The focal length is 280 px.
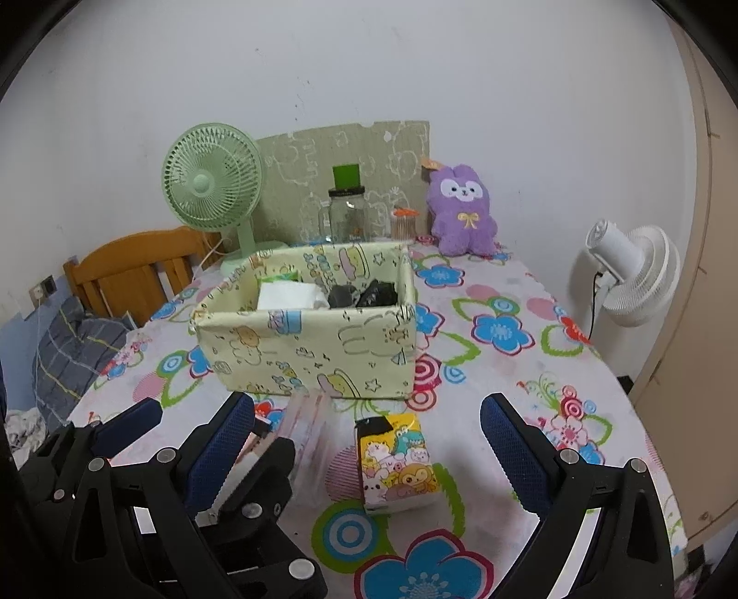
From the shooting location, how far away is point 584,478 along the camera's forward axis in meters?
0.051

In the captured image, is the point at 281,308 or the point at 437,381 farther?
the point at 281,308

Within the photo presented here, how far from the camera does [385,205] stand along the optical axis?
631mm

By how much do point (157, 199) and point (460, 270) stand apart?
0.835m

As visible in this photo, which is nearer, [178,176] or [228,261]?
[178,176]

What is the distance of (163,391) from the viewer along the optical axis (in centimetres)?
27.0

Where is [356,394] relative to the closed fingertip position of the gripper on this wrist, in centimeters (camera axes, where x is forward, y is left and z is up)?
(11.4, 1.0, -3.3)

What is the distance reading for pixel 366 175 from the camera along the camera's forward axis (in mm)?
597

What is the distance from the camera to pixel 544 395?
226 mm

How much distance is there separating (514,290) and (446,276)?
0.375ft

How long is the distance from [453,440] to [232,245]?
709 millimetres

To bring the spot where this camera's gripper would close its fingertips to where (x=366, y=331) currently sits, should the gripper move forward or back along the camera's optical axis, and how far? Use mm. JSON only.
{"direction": "forward", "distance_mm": 75}

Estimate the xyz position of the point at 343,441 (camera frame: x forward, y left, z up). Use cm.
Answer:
(21.7, 1.9, -10.3)

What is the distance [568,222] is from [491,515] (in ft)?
2.481

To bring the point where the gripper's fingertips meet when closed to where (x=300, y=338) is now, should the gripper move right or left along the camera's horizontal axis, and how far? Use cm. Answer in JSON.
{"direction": "left", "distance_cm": 5.2}

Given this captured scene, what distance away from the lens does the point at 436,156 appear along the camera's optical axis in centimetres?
56.0

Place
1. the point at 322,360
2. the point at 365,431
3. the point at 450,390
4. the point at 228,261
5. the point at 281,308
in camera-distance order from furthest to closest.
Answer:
the point at 228,261 → the point at 281,308 → the point at 450,390 → the point at 322,360 → the point at 365,431

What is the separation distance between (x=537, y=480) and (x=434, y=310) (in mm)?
316

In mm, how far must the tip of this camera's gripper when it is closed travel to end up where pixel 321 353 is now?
97

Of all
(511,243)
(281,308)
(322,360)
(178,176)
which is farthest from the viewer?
(511,243)

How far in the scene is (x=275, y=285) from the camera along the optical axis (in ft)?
0.971

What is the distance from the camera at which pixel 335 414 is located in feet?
0.790

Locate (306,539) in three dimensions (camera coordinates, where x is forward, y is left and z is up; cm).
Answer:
(14.4, 4.1, -15.0)

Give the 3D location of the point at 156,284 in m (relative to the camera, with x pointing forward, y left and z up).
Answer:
(0.748, 0.697, 0.102)

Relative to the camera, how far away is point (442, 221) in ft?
1.714

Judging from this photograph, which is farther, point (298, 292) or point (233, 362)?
point (298, 292)

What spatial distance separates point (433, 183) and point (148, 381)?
2.029 ft
